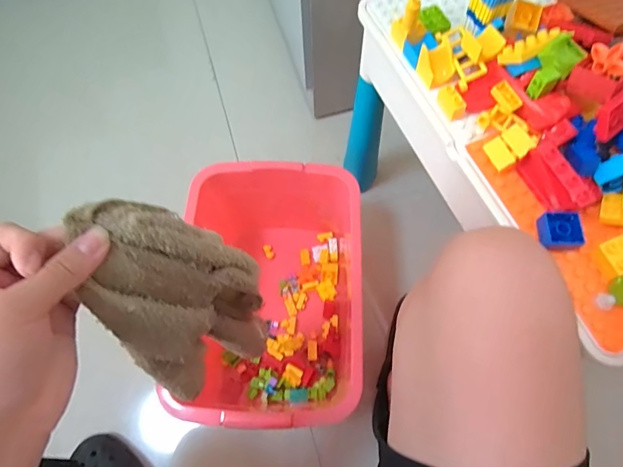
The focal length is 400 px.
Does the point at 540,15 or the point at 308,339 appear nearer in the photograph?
the point at 540,15

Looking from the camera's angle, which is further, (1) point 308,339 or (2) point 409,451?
(1) point 308,339

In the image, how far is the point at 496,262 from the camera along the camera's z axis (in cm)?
30.8

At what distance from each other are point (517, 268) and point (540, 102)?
200 millimetres

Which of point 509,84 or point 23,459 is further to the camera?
point 509,84

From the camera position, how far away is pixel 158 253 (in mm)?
274

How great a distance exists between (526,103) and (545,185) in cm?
9.2

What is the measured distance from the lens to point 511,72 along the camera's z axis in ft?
1.37

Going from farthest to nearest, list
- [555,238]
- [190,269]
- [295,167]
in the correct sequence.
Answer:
[295,167] → [555,238] → [190,269]

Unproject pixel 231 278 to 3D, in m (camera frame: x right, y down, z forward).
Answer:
(-0.067, 0.038, 0.347)

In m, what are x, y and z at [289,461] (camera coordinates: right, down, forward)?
(-0.038, 0.400, 0.711)

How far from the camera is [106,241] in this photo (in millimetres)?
247

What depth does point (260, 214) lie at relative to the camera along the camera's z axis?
78.1cm

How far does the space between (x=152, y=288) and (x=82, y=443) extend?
1.912ft

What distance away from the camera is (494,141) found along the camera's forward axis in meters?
0.40

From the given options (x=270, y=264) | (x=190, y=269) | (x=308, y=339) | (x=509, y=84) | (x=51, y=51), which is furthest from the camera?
(x=51, y=51)

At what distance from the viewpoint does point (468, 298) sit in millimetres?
303

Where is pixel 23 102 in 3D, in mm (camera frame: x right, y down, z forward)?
(-778, -354, 1140)

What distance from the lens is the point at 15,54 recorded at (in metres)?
1.10

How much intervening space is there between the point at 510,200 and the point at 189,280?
315 millimetres

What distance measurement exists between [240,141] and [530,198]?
2.360ft

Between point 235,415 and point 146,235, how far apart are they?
35.9cm

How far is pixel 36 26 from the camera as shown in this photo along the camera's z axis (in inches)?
44.29
